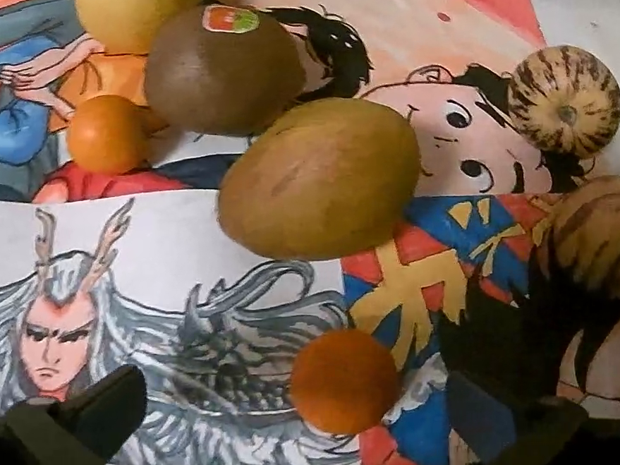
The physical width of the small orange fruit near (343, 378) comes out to 3 cm.
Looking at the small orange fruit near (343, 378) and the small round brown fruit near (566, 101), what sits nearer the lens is the small orange fruit.
